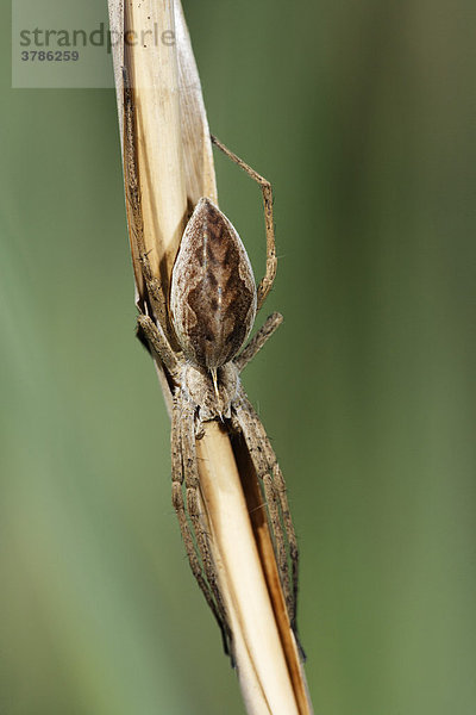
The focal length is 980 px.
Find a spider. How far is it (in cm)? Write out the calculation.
Pixel: (214, 365)
Edge pixels: (124, 84), (229, 651)
Size in the image = √((229 - 124)² + (651 - 84)²) = 577 px
Real size ≈ 4.0 cm
Distance = focal length × real size / size in the image = 980 × 4.0 / 577 = 6.8 cm
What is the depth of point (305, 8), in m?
0.074
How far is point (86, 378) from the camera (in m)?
0.072
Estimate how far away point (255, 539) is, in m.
0.060
